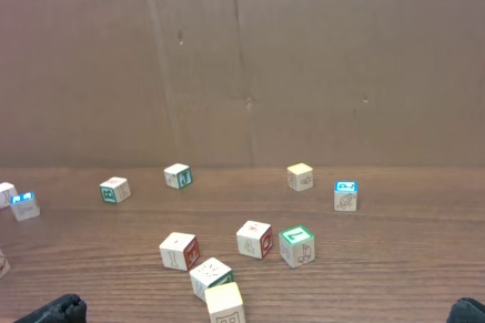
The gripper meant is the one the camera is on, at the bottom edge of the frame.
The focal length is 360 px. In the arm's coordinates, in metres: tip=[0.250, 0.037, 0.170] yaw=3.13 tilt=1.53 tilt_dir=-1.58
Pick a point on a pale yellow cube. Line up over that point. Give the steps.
Pale yellow cube: at (224, 300)
Spot straight below the gripper: below the image
Offset right in the image ~ -0.058 m
Offset up in the image ~ 0.164 m
Image right, in the arm's axes = (cos(yaw), sin(yaw)) = (cos(3.13), sin(3.13)) = (-1.000, 0.012)
Image up, in the arm's axes = (-sin(yaw), cos(yaw)) = (-0.012, -1.000)
Move = offset right * image right + offset up * image up = -0.058 * (-1.000, 0.012) + 0.164 * (-0.012, -1.000) = (0.056, -0.165) m
New position = tip + move = (0.250, 0.037) + (0.056, -0.165) = (0.306, -0.128) m
Length of the move = sqrt(0.056**2 + (-0.165)**2) = 0.174 m
Already lined up (within 0.02 m)? 0.174 >= 0.02, so no
